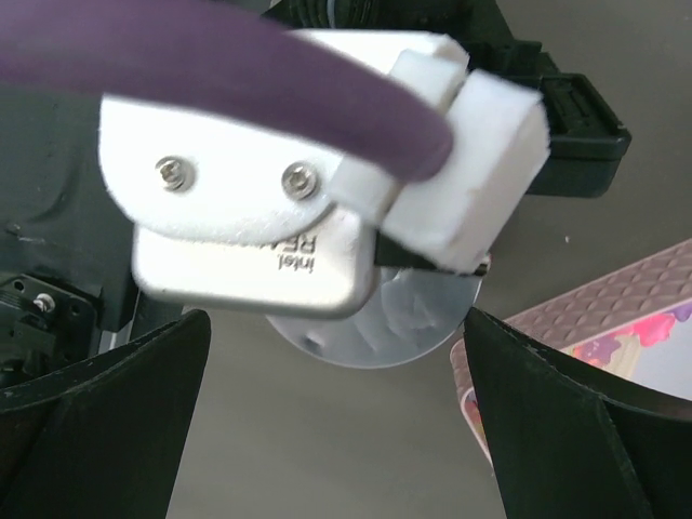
The camera sees the surface at column 417, row 433 at a depth of 28.5cm.
The camera sees the surface at column 668, row 143 at a depth of 20.9cm.
The camera sees the surface at column 664, row 29 at a depth of 19.4cm.
The camera sees the surface at column 104, row 109 at a depth of 6.6cm.
The camera sees the surface at column 372, row 234 at a depth of 6.3cm.
The camera sees the surface at column 128, row 187 at a depth of 6.6cm.
